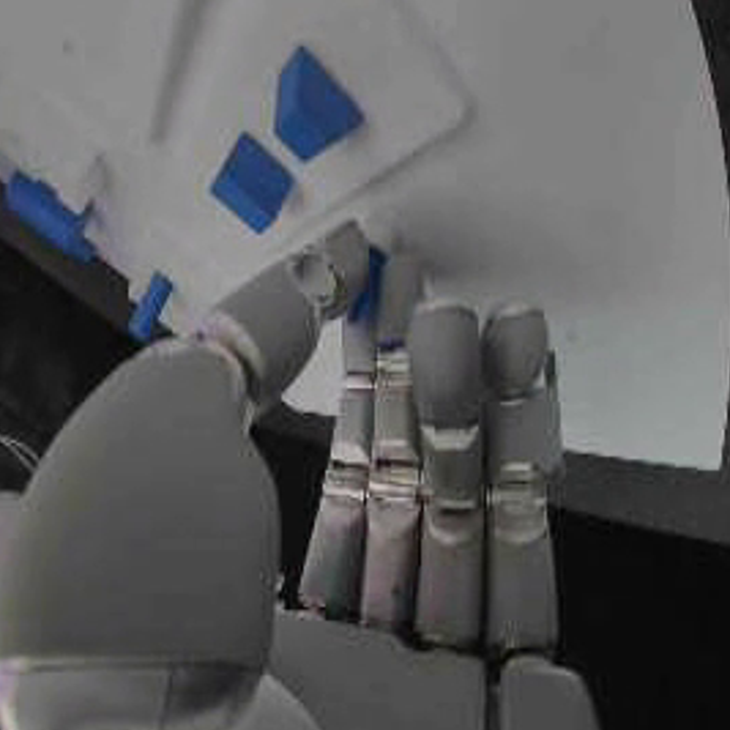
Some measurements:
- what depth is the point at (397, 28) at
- Approximately 7.2 cm
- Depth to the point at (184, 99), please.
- Approximately 11.2 cm
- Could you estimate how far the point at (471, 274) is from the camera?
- Approximately 13.2 cm
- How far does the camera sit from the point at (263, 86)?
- Approximately 9.4 cm
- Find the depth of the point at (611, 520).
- Approximately 24.8 cm
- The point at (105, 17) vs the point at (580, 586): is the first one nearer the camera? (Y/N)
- Y
